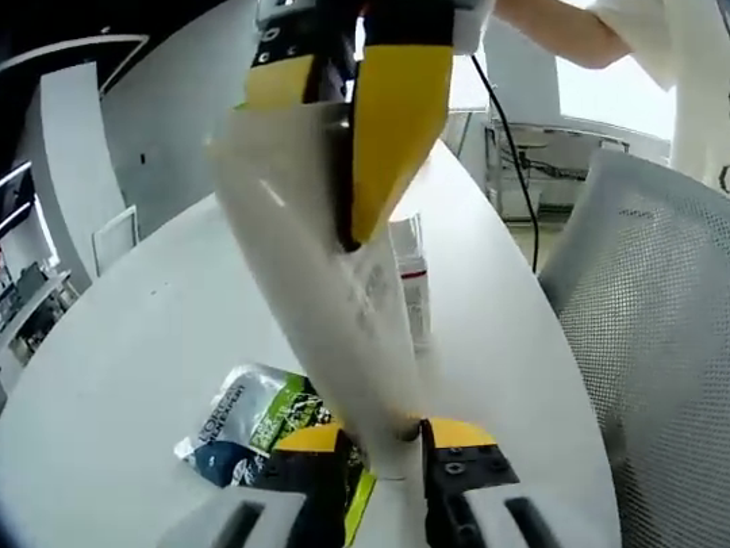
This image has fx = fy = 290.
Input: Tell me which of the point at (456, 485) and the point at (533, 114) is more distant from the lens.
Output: The point at (533, 114)
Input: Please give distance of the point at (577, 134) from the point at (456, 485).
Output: About 2.71 meters
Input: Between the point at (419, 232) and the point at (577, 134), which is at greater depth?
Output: The point at (577, 134)
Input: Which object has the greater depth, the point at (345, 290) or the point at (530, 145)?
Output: The point at (530, 145)
